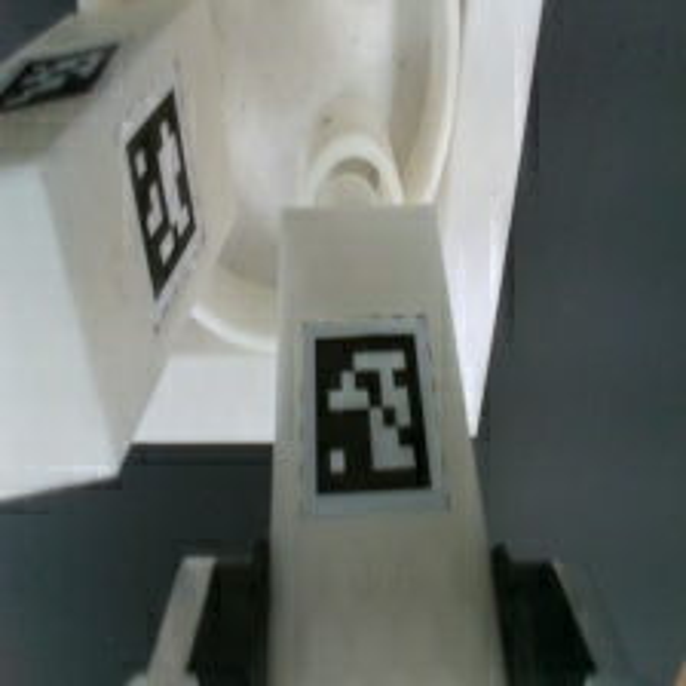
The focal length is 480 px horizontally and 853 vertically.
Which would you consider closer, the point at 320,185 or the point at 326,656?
the point at 326,656

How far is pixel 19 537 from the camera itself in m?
0.21

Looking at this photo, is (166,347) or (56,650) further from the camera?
(56,650)

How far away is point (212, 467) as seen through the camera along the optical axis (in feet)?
0.69

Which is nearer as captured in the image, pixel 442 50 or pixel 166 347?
pixel 166 347

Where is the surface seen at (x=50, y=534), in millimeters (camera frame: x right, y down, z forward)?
(-132, 49, 215)

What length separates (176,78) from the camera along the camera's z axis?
0.11m

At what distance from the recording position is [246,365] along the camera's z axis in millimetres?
162

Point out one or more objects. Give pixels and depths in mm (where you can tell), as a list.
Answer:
- white seat (384, 160): 148 mm
- white stool leg (369, 307)

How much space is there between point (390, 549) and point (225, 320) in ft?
0.31

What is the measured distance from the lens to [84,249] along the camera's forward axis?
0.08 meters

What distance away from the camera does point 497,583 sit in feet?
0.25

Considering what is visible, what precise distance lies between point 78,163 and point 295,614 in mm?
55

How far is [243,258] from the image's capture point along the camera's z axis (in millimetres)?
170

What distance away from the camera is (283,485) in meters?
0.08

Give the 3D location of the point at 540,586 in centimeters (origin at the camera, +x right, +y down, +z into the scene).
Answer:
(2.9, 2.1, 7.2)

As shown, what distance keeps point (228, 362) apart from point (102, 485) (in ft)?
0.29

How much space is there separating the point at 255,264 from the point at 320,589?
10.9 cm
